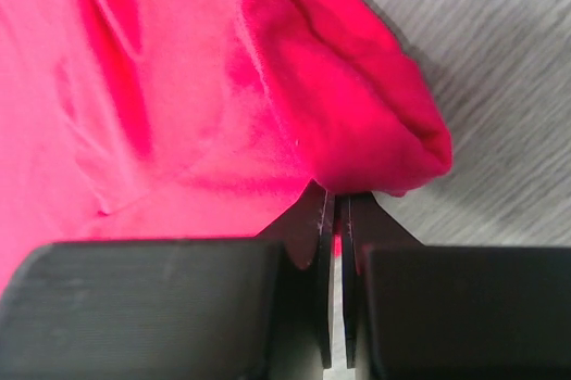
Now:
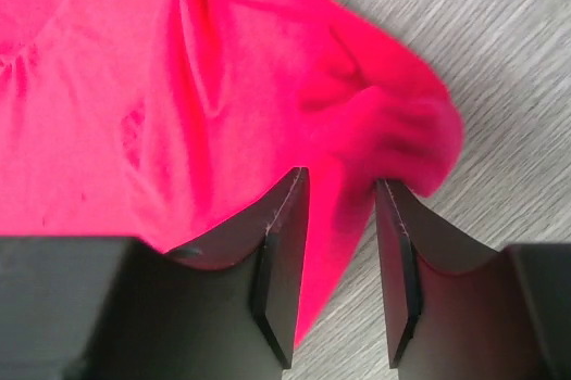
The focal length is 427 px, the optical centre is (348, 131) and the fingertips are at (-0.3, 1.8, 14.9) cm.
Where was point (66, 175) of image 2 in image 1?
[26, 124]
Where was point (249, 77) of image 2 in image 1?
[165, 9]
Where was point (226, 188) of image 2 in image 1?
[165, 139]
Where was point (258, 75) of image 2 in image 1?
[174, 6]
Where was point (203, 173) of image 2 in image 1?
[139, 123]
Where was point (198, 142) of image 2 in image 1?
[125, 89]
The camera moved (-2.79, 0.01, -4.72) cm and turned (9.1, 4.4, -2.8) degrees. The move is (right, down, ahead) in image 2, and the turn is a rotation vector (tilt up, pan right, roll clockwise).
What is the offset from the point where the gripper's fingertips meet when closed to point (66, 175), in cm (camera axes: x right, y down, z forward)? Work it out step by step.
In image 1: (26, 124)
Lens distortion: small
Without the rotation = (26, 124) rotated by (-9.1, -4.4, 2.8) degrees = (-32, 176)
Disparity in x = -32 − 66 = -98 px
Pixels from centre = -32 − 348 = -380 px
Depth = (focal length × move right − pixels from centre × move ahead) ÷ disparity = (427 × (-2.79) − (-380) × (-4.72)) ÷ (-98) = (-1191.33 − 1793.6) ÷ (-98) = -2984.93 ÷ (-98) = 30.5 cm
Right of the camera ≈ -20.4 cm
Down from the camera ≈ 3.1 cm
Offset = (right, down, depth) − fingertips = (-20.4, 3.1, 30.5) − (-0.3, 1.8, 14.9) = (-20.1, 1.3, 15.6) cm
Would the fingertips close on that exact spot? no
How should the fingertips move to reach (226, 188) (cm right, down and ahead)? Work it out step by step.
In image 1: (165, 139)
Lens distortion: small
Without the rotation = (165, 139) rotated by (-9.1, -4.4, 2.8) degrees = (120, 199)
Disparity in x = 120 − 226 = -106 px
Pixels from centre = 120 − 348 = -228 px
Depth = (focal length × move right − pixels from centre × move ahead) ÷ disparity = (427 × (-2.79) − (-228) × (-4.72)) ÷ (-106) = (-1191.33 − 1076.16) ÷ (-106) = -2267.49 ÷ (-106) = 21.4 cm
Right of the camera = (x − centre x) × depth ÷ focal length = (226 − 348) × 21.4 ÷ 427 = -6.1 cm
Down from the camera = (y − centre y) × depth ÷ focal length = (188 − 131) × 21.4 ÷ 427 = 2.9 cm
Offset = (right, down, depth) − fingertips = (-6.1, 2.9, 21.4) − (-0.3, 1.8, 14.9) = (-5.8, 1.1, 6.5) cm
Would the fingertips close on that exact spot? no
